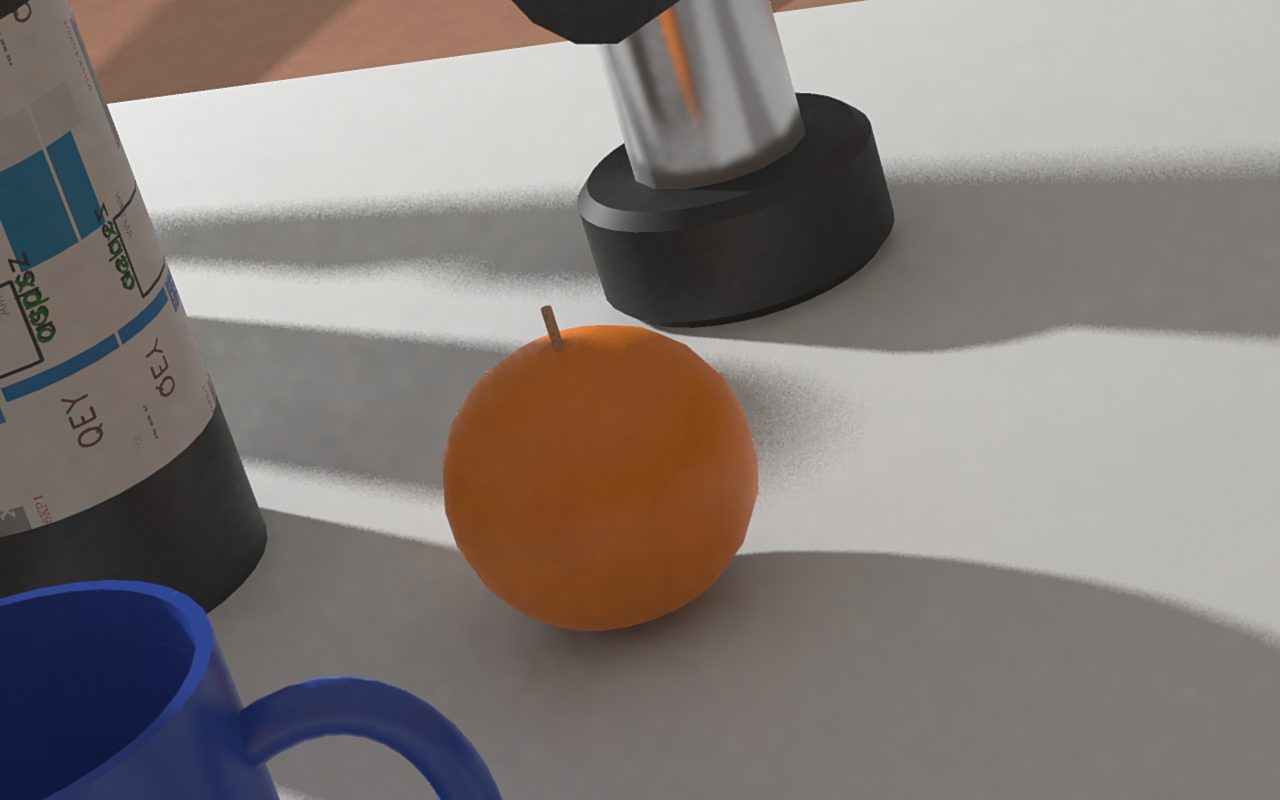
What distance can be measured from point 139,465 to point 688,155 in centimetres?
17.6

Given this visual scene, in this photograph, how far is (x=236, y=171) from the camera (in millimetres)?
1026

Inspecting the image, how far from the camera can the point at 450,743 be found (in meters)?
0.494

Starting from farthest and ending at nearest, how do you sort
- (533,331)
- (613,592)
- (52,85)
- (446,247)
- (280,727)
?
(446,247)
(533,331)
(52,85)
(613,592)
(280,727)

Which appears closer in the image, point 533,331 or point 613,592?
point 613,592

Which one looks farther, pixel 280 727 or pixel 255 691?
pixel 255 691

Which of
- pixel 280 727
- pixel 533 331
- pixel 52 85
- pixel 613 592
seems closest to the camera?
pixel 280 727

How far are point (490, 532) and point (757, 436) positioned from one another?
11.4cm

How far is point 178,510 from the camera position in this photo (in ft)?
2.338

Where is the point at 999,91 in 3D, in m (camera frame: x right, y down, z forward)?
(0.109, -0.093, 0.890)

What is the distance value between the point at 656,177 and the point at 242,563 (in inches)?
6.19

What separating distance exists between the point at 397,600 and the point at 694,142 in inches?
6.31

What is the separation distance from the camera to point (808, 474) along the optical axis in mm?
700

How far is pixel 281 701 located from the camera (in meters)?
0.489

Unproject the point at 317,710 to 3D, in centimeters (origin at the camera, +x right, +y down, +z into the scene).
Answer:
(-5.3, 5.2, 48.8)

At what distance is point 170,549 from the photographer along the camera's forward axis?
0.712m

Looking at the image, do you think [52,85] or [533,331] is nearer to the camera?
[52,85]

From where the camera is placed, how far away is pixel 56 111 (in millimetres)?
677

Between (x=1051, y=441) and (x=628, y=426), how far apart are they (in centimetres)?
11.4

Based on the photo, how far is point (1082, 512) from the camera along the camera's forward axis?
647 mm

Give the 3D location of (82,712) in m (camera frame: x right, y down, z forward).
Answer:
(-0.101, 0.057, 0.532)

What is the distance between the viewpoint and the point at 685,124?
78.2 cm

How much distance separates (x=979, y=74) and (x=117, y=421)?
329mm
